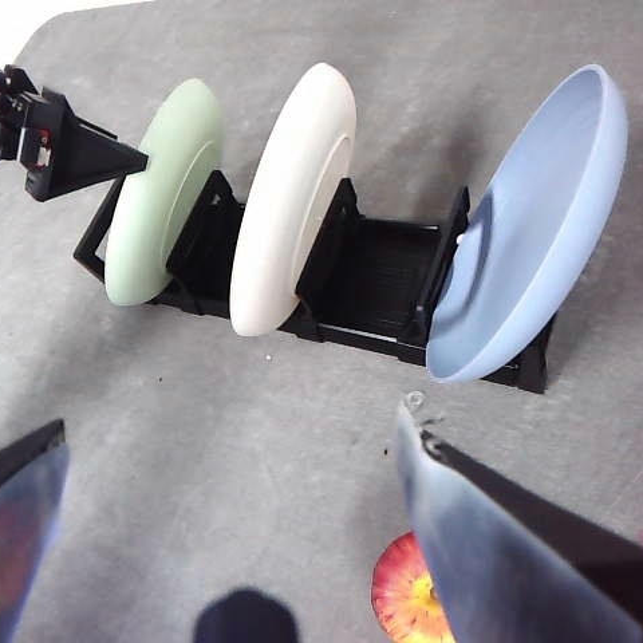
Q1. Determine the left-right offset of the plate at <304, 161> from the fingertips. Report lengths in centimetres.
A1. From here, 4.0 centimetres to the right.

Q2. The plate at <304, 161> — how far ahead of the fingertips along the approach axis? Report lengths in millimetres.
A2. About 249 millimetres, forward only.

